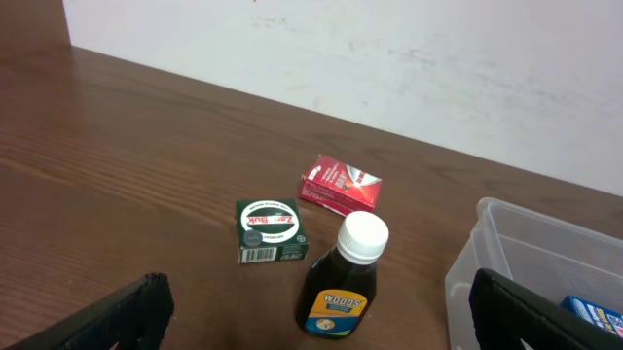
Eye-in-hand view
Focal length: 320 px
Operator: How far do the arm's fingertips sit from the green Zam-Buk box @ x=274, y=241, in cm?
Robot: about 19.6 cm
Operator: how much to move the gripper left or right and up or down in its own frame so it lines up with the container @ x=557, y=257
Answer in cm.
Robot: 24.3 cm right; 13.8 cm down
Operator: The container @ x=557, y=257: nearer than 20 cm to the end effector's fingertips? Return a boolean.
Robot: false
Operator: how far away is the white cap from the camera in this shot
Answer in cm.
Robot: about 19.5 cm
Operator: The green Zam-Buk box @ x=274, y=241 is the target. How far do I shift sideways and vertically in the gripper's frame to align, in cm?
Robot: 3.6 cm left; 10.7 cm down
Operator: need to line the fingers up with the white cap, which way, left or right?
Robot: right
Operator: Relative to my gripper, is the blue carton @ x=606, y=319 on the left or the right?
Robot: right
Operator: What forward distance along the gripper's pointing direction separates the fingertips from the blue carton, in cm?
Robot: about 12.6 cm
